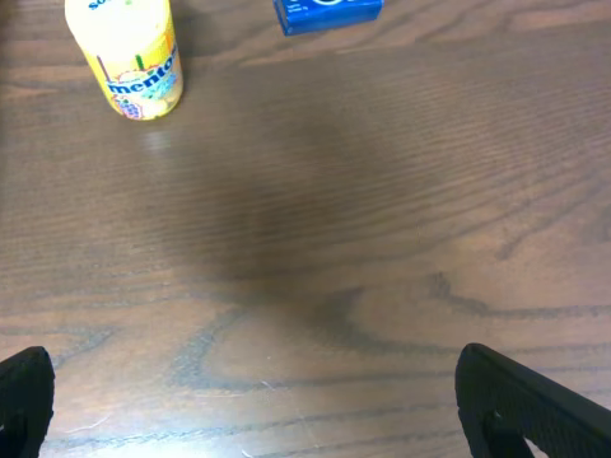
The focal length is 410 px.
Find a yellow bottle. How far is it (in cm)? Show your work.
Location: (122, 32)
Endpoints: (89, 63), (175, 46)
Apparent size = sqrt((175 - 89)^2 + (63 - 46)^2) = 88 px
Real size: about 5.1 cm
Depth = focal length * real size / apparent size = 410 * 5.1 / 88 = 23.8 cm
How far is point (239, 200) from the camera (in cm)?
28.4
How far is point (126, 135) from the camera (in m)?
0.295
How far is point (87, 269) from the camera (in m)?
0.268
